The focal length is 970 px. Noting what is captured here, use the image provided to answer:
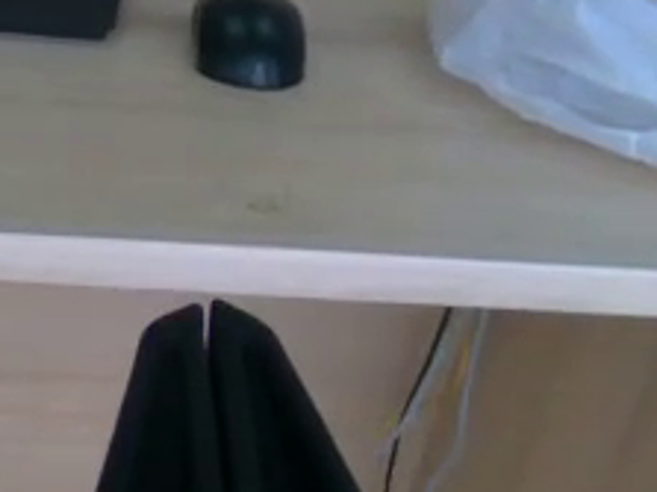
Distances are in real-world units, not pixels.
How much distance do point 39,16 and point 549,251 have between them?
0.851 feet

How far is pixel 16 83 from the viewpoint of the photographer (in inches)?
15.63

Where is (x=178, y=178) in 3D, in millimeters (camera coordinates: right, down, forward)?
(-56, -24, 349)

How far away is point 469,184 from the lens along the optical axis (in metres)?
0.384

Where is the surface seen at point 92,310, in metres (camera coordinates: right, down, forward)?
(-0.209, 0.057, 0.822)

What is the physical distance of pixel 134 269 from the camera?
30.5 cm

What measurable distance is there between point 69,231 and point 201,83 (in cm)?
14.6

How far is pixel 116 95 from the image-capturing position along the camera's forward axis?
0.402 m

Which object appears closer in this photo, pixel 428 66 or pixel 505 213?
pixel 505 213

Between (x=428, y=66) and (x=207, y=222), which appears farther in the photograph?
(x=428, y=66)

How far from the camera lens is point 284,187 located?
14.03 inches

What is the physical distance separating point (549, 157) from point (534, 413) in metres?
0.403

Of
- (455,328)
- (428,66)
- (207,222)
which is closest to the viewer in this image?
(207,222)

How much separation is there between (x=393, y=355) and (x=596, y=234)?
553mm

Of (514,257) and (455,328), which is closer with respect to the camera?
(514,257)

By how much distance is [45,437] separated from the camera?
0.878 meters

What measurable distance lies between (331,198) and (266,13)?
125mm

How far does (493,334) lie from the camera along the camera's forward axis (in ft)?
2.763

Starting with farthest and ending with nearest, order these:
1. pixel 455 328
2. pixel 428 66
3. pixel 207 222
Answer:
1. pixel 455 328
2. pixel 428 66
3. pixel 207 222

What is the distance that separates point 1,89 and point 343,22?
0.203 metres

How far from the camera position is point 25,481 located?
2.966 ft

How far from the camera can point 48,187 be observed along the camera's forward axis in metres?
0.325

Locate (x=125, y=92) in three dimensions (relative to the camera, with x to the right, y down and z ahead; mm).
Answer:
(-87, -65, 406)
